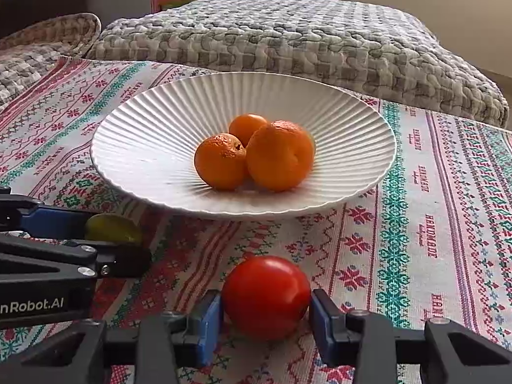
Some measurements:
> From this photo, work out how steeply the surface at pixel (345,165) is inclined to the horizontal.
26 deg.
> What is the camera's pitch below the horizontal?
36 deg.
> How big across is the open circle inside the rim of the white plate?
20cm.
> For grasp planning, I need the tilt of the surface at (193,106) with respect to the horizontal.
28 deg.
